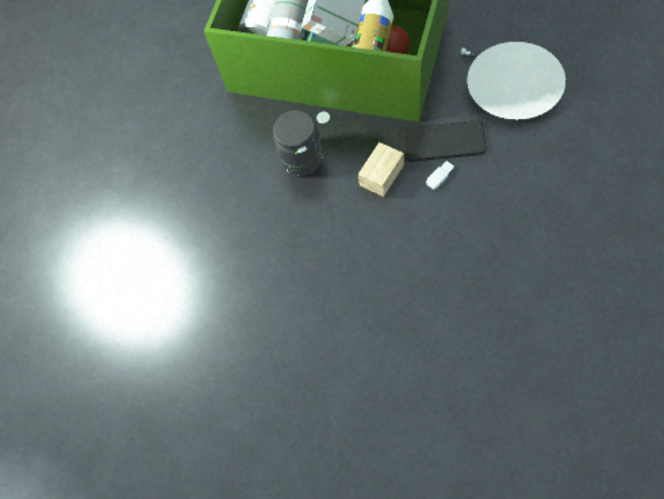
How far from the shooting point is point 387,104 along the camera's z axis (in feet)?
4.017

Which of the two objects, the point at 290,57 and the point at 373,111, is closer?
the point at 290,57

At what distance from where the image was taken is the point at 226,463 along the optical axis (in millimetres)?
1032

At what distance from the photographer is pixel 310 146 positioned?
115.1cm

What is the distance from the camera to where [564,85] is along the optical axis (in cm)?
122.9

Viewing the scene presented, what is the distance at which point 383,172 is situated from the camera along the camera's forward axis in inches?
45.84

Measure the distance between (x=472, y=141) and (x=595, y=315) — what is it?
0.364 metres

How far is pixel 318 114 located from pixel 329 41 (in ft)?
0.446

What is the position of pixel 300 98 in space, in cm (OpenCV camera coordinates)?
(-5.9, -28.6, 127.5)

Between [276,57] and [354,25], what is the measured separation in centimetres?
14.7

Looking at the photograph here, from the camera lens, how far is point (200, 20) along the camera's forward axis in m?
1.403

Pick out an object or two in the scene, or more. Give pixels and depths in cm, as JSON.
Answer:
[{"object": "bottle", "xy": [290, 7], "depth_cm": 118.3}, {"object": "jar", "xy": [298, 142], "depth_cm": 113.4}, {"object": "phone", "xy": [444, 141], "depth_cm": 121.6}]

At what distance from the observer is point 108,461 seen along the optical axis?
1.050 m

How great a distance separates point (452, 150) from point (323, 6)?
1.096ft

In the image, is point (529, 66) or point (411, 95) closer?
point (411, 95)

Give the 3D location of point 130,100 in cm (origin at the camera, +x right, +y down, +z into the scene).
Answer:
(-40.4, -29.8, 133.8)

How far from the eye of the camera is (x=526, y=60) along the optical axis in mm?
1270
